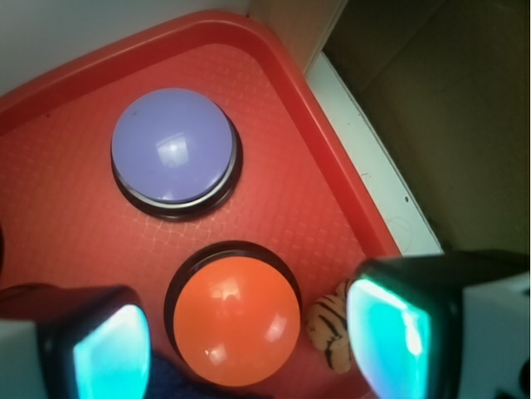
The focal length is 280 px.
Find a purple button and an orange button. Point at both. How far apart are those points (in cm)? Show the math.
Purple button: pixel (172, 148), depth: about 15.5 cm
Orange button: pixel (236, 320), depth: about 14.5 cm
Gap in the image plane: about 10.1 cm
Depth gap = 15.5 - 14.5 = 1.0 cm
Total distance = sqrt(gap in the image plane^2 + depth gap^2) = sqrt(10.1^2 + 1.0^2) = 10.1 cm
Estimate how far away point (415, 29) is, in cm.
16.3
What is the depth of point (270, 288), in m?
0.151
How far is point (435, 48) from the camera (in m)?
0.159
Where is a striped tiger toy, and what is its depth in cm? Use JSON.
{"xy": [329, 332], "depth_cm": 16.3}
